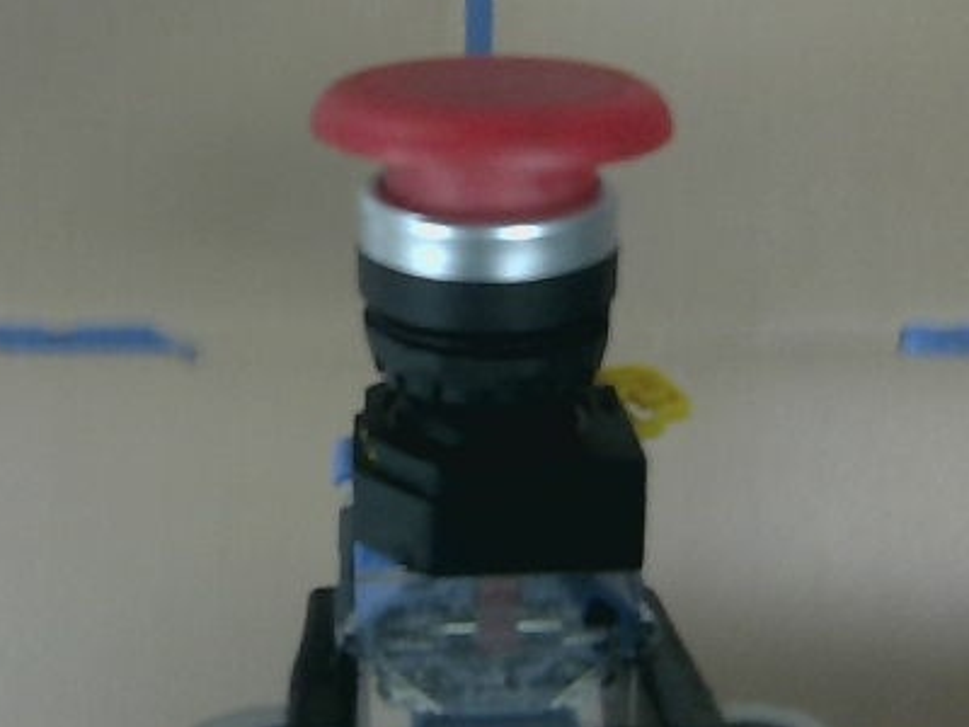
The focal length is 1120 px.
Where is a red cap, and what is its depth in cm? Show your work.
Location: (502, 139)
Opposite edges: (320, 139), (667, 139)
Apparent span = 667 - 320 = 347 px
Real span ~ 3.9 cm
Distance from the camera = focal length * real span / apparent span = 1120 * 3.9 / 347 = 12.6 cm
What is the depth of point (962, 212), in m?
0.373
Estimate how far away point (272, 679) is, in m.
0.378
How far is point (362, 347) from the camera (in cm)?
39.1
